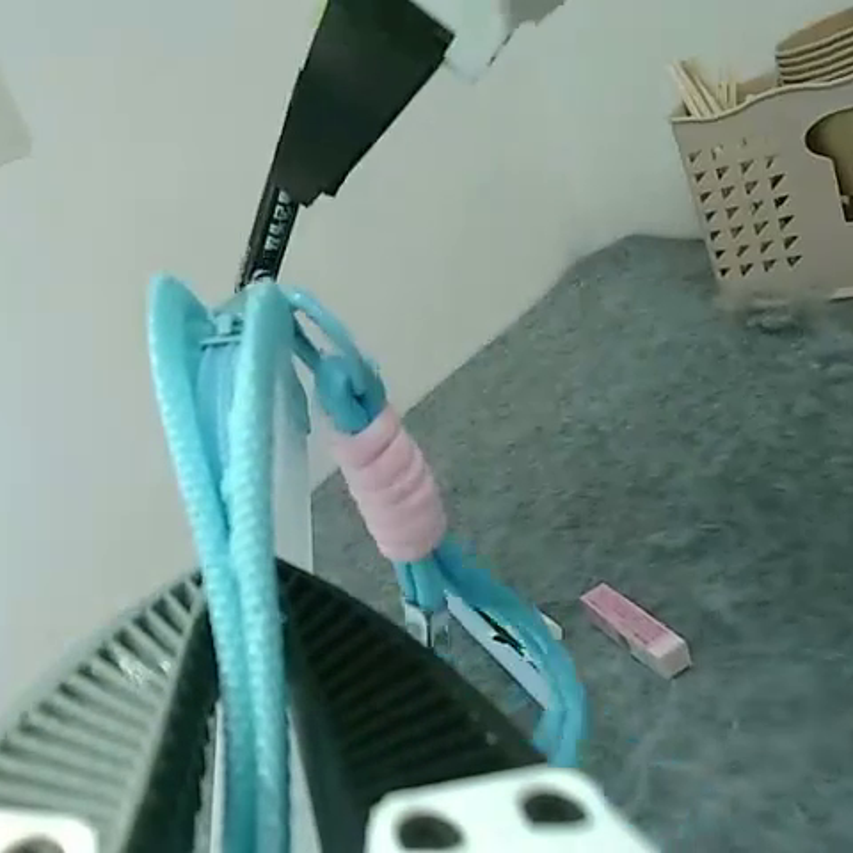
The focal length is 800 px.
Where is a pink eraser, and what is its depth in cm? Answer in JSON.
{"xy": [635, 628], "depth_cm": 37.8}
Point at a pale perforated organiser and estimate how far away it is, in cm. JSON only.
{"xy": [793, 159], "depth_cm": 52.4}
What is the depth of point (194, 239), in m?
0.58
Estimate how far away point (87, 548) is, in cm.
56.9
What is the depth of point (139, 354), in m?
0.57
